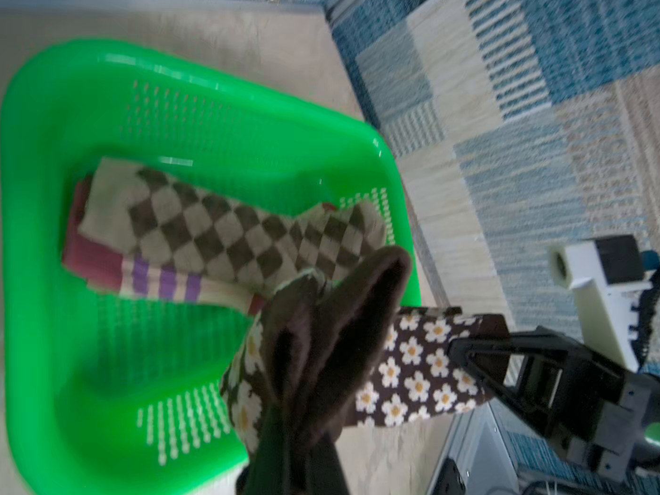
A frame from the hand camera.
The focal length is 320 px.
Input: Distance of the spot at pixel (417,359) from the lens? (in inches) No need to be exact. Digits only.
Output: 10
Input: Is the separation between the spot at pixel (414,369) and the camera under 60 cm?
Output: Yes
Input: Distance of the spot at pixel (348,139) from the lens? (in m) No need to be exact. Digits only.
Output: 0.36
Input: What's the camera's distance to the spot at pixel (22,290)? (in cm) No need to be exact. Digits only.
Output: 15
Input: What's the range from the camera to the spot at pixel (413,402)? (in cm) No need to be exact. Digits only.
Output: 26
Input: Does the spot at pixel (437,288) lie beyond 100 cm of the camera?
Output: No
